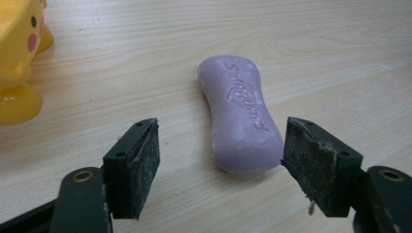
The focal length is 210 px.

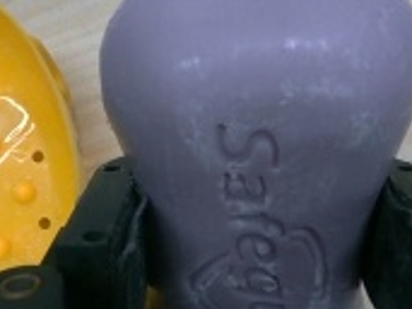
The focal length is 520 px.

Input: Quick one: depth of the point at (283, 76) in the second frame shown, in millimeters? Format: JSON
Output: {"estimate_mm": 67}
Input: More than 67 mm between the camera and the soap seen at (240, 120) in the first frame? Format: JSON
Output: {"estimate": true}
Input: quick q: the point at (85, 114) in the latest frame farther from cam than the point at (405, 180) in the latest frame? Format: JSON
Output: {"estimate": true}
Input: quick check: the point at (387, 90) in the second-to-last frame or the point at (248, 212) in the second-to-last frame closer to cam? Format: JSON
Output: {"estimate": "point at (248, 212) in the second-to-last frame"}
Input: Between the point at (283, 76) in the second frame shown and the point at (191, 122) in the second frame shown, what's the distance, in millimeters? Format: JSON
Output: {"estimate_mm": 13}
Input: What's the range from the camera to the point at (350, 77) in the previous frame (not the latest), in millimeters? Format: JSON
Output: {"estimate_mm": 243}
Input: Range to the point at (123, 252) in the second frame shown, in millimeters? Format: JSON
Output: {"estimate_mm": 75}
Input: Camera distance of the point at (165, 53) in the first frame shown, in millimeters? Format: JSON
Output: {"estimate_mm": 191}
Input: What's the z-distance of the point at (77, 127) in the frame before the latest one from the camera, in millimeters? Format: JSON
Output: {"estimate_mm": 139}
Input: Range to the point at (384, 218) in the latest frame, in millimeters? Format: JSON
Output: {"estimate_mm": 85}
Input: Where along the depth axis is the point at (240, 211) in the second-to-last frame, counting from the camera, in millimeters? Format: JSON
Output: {"estimate_mm": 138}
